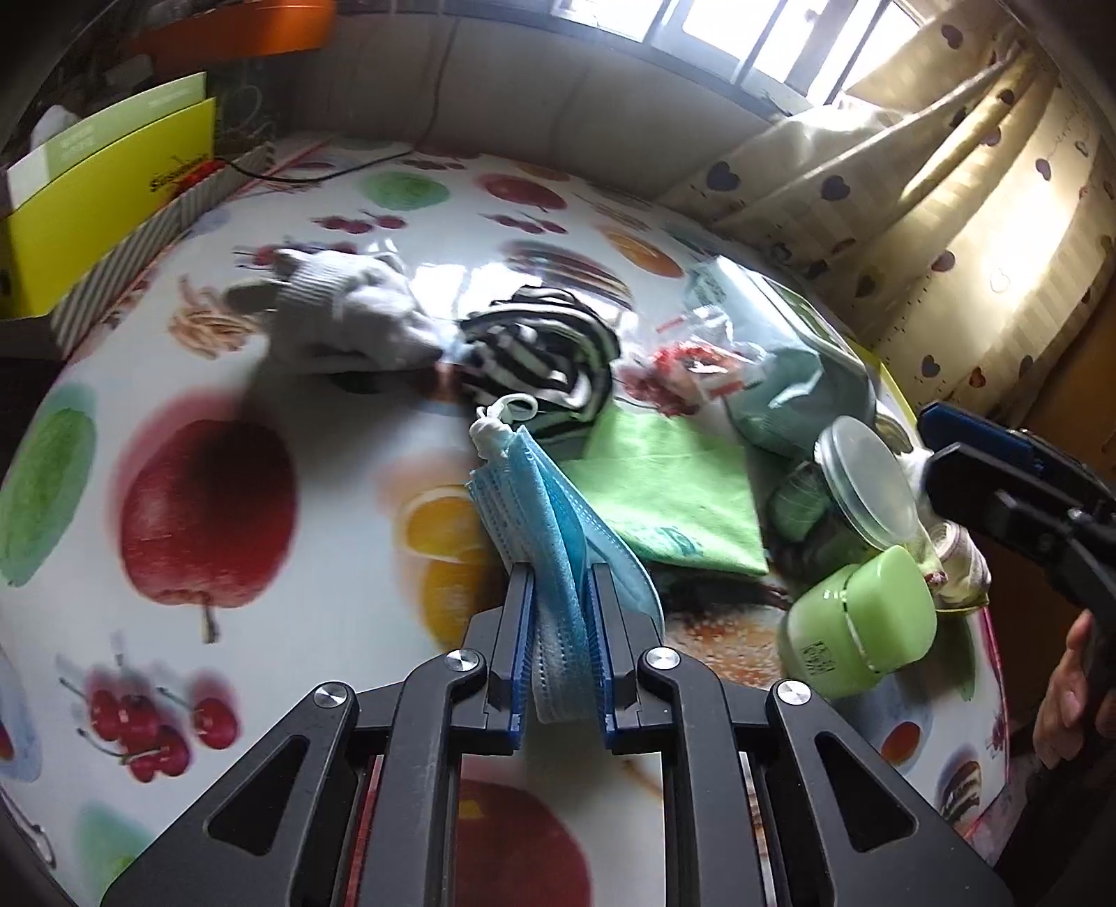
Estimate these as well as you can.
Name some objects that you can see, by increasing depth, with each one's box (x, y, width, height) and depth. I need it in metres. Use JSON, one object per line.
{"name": "green jar", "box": [778, 546, 159, 152], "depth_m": 0.124}
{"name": "gray sock", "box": [223, 250, 219, 123], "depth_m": 0.139}
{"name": "green jar", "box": [767, 417, 152, 166], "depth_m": 0.149}
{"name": "striped sock", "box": [460, 287, 160, 153], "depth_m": 0.170}
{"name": "green cloth", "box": [560, 403, 207, 173], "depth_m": 0.190}
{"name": "red candy plastic bag", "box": [613, 306, 151, 110], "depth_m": 0.214}

